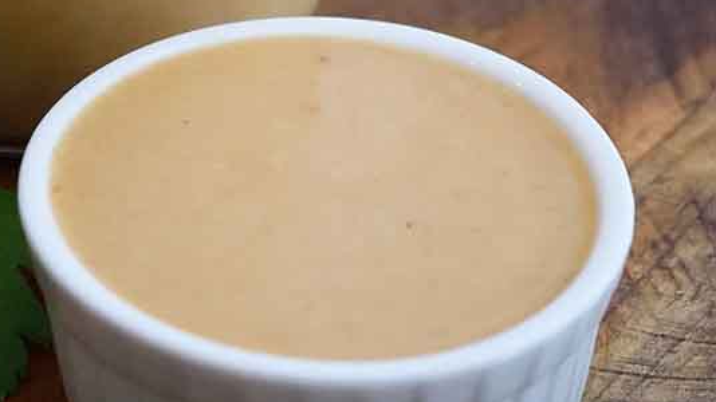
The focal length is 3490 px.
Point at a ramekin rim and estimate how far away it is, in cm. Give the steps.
Pixel: (333, 370)
Edges: (22, 211), (630, 228)
Size in pixels = √((630 − 22)² + (228 − 211)²) = 608 px
True size ≈ 6.6 cm
Distance from the camera = focal length × true size ÷ size in pixels = 3490 × 6.6 ÷ 608 = 37.9 cm
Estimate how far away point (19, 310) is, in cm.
39.7
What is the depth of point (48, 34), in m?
0.423
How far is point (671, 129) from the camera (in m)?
0.449
